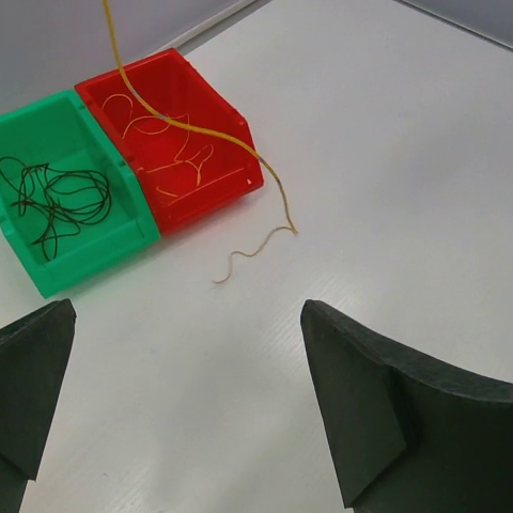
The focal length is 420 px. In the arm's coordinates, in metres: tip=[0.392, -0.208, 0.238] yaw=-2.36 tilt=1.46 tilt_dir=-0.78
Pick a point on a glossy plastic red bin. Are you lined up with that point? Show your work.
Glossy plastic red bin: pixel (190, 173)
Where the gripper would land if it went straight down: (209, 430)
Offset right in the image ~ -0.017 m
Offset up in the image ~ 0.264 m
Image right, in the arm's axes = (cos(yaw), sin(yaw)) = (cos(-2.36), sin(-2.36)) = (-0.710, -0.704)
Image up, in the arm's axes = (-sin(yaw), cos(yaw)) = (0.704, -0.710)
Move = offset right * image right + offset up * image up = -0.017 * (-0.710, -0.704) + 0.264 * (0.704, -0.710) = (0.198, -0.175) m
New position = tip + move = (0.392, -0.208) + (0.198, -0.175) = (0.590, -0.383) m
Distance to move = sqrt(0.198**2 + (-0.175)**2) = 0.264 m
Lined up (within 0.02 m)? 0.264 >= 0.02, so no
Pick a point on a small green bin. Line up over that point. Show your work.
Small green bin: pixel (55, 133)
Where the gripper would land if it went straight down: (209, 430)
Offset right in the image ~ -0.159 m
Offset up in the image ~ 0.291 m
Image right, in the arm's axes = (cos(yaw), sin(yaw)) = (cos(-2.36), sin(-2.36)) = (-0.710, -0.704)
Image up, in the arm's axes = (-sin(yaw), cos(yaw)) = (0.704, -0.710)
Move = offset right * image right + offset up * image up = -0.159 * (-0.710, -0.704) + 0.291 * (0.704, -0.710) = (0.318, -0.095) m
New position = tip + move = (0.392, -0.208) + (0.318, -0.095) = (0.710, -0.303) m
Distance to move = sqrt(0.318**2 + (-0.095)**2) = 0.332 m
Lined up before the move (within 0.02 m)? 0.332 >= 0.02, so no
